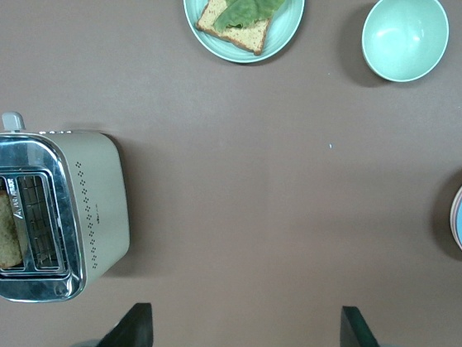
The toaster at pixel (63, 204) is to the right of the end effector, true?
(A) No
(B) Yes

A

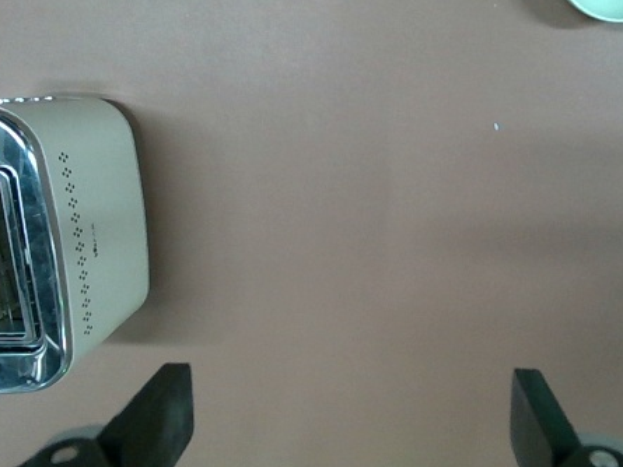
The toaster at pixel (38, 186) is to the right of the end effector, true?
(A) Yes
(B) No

B

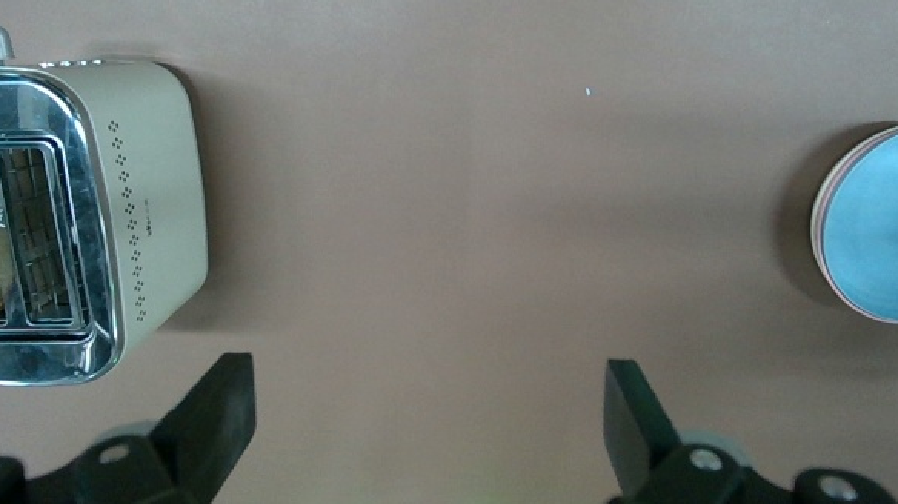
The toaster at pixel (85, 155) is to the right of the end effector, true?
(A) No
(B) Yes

A

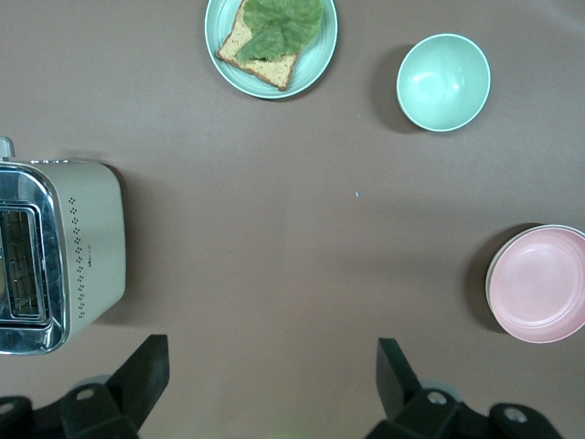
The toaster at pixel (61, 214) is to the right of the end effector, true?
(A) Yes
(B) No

B

